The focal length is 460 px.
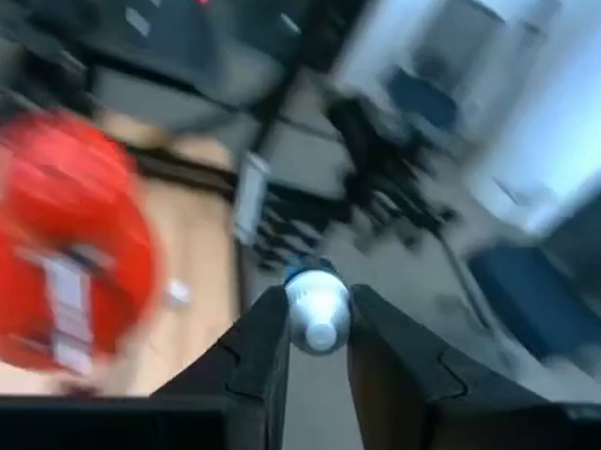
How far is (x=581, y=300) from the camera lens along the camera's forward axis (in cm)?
222.2

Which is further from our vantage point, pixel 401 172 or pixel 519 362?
pixel 519 362

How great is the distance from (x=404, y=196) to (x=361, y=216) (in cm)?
20.9

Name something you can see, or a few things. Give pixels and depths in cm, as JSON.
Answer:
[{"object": "small bottle", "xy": [316, 313], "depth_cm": 9.9}]

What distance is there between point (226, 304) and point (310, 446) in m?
1.154

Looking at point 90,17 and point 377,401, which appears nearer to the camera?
point 377,401

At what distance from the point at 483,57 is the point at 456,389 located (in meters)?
4.145

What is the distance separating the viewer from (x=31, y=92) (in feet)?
1.891

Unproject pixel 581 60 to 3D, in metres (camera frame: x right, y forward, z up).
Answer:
(1.743, 2.990, 1.025)

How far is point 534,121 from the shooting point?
10.520ft

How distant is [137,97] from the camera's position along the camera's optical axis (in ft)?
3.651

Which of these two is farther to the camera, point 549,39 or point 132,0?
point 549,39

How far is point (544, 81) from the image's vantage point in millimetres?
3197

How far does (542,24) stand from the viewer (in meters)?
3.291

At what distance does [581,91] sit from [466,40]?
1.055 metres

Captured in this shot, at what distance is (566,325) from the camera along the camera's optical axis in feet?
6.447

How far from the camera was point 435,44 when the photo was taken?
146.14 inches

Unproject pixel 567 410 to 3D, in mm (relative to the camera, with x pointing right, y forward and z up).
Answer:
(20, 36, -14)
